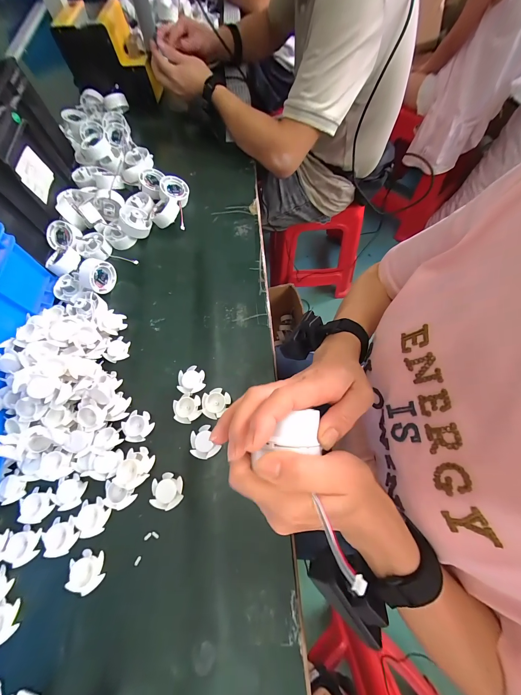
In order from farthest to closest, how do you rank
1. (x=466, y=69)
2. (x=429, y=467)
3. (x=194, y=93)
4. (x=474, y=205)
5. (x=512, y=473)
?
(x=466, y=69) → (x=194, y=93) → (x=474, y=205) → (x=429, y=467) → (x=512, y=473)

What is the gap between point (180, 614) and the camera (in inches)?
11.30

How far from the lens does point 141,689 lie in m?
0.267

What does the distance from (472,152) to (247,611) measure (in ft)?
5.425

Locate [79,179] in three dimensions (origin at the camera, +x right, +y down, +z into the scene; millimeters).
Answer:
(-377, -350, 544)

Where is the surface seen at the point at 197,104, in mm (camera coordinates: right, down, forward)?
(-129, -497, 533)

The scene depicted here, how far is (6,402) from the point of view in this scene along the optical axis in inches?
14.09

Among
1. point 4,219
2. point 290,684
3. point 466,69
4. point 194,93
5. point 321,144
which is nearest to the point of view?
point 290,684

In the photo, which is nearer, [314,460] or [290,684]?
[314,460]

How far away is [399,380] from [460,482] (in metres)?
0.088

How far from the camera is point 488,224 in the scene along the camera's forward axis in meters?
0.209

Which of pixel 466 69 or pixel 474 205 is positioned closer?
pixel 474 205

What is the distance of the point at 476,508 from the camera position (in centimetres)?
16.8

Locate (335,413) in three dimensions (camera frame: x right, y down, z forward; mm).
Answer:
(58, 52, 204)

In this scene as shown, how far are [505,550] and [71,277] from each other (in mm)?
617

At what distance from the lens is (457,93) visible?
2.990 feet

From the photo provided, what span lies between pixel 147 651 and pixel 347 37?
35.11 inches

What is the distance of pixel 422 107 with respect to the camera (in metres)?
1.062

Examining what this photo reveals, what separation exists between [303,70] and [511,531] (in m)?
0.681

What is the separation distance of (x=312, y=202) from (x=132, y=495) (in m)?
0.846

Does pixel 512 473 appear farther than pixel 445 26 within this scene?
No

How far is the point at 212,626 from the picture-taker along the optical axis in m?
0.279

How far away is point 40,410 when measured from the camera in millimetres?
349
